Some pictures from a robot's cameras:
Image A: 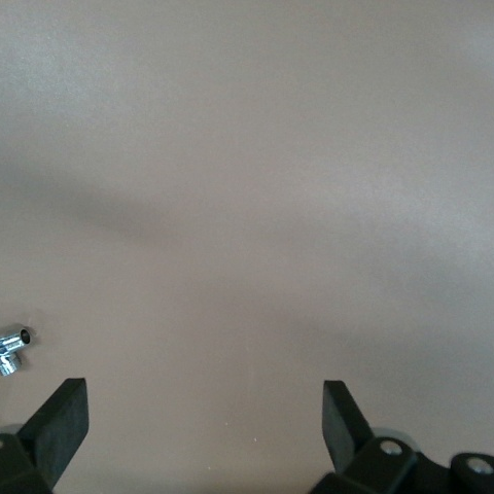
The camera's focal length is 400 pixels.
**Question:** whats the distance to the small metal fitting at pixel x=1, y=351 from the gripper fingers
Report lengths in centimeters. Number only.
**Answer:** 28

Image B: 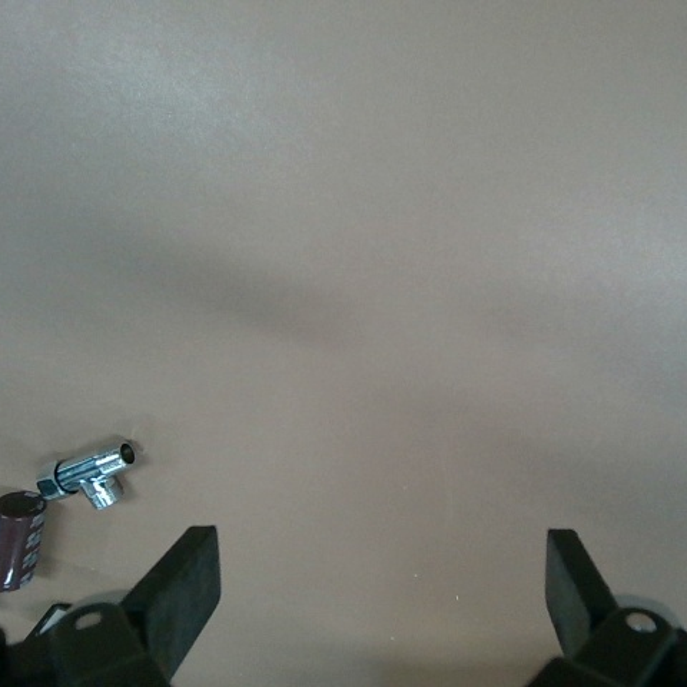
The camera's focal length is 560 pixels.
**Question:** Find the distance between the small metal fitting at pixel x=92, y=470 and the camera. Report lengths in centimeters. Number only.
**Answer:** 35

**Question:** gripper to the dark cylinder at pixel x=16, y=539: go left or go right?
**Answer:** left

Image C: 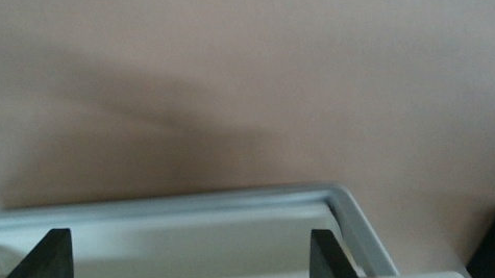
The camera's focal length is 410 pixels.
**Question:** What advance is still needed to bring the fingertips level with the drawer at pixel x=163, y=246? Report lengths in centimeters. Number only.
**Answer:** 13

